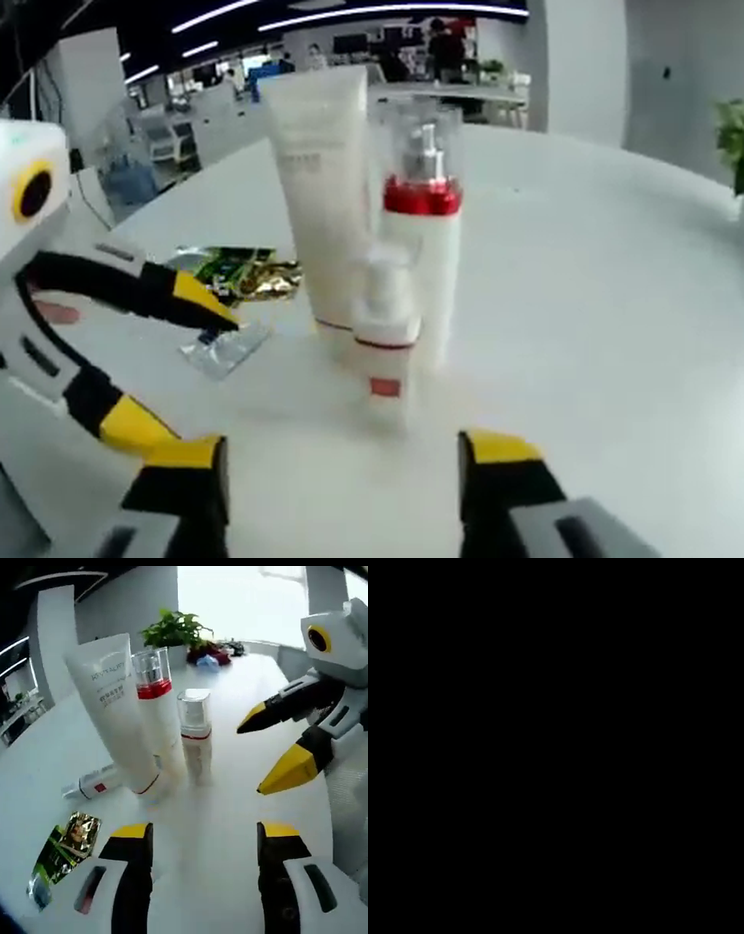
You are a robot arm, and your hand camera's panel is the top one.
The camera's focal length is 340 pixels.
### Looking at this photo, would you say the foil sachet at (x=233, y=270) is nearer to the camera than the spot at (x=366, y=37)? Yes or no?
yes

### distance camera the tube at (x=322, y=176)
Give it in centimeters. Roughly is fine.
approx. 16 cm

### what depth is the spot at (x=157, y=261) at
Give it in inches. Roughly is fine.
approx. 15 in

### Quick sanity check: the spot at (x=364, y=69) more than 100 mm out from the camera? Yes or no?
yes

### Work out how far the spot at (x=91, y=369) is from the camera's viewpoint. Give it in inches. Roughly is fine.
approx. 4 in

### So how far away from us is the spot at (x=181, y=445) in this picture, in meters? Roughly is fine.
approx. 0.08 m

